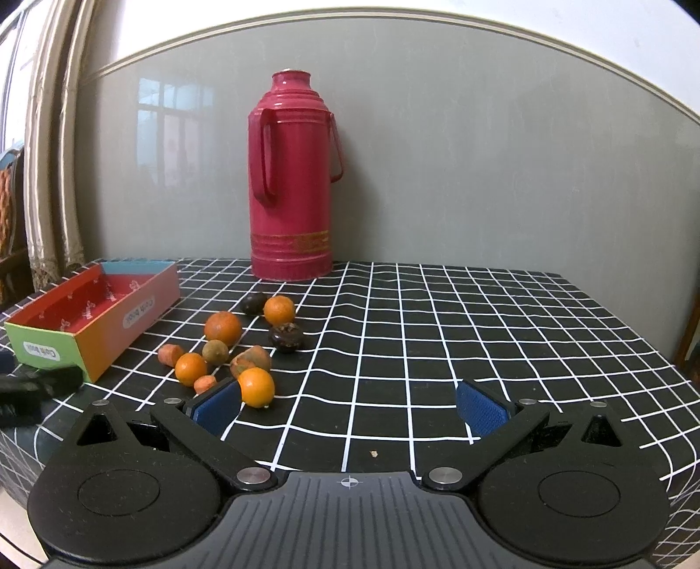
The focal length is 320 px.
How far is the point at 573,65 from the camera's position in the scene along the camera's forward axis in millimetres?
445

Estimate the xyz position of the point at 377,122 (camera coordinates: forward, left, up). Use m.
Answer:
(0.561, -0.059, 0.343)

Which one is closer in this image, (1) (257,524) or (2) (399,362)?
(1) (257,524)

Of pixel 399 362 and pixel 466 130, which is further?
pixel 466 130

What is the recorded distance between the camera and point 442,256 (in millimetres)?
641

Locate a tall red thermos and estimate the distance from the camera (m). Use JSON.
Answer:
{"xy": [290, 197], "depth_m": 0.483}

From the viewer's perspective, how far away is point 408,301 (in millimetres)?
464

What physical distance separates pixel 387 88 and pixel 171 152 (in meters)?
0.492

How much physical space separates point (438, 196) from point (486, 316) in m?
0.290

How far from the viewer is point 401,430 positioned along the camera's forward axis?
0.763ft

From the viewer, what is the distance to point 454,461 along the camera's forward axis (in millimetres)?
60

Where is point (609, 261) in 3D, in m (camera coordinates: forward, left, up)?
(0.593, -0.628, 0.095)

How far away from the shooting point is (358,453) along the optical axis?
21.1cm

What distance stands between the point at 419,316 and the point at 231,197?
47.1 centimetres

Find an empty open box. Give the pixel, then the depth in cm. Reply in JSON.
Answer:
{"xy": [102, 326], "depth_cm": 27.1}

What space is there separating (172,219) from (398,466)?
71.4 centimetres

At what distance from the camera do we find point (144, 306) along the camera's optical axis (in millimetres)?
357

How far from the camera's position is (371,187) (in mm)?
608

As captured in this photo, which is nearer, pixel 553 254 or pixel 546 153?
pixel 546 153
